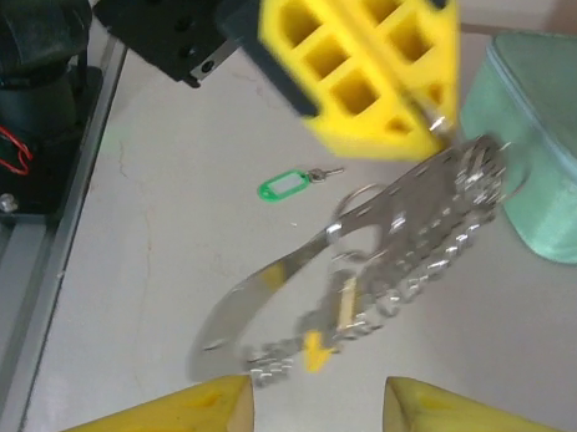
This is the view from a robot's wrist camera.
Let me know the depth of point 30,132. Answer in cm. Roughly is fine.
Approx. 39 cm
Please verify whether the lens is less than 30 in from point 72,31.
Yes
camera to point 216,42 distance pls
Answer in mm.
Approx. 165 mm
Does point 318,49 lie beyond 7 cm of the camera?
Yes
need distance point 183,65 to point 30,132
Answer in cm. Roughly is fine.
Approx. 28 cm
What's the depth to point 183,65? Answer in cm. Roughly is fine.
Approx. 16 cm
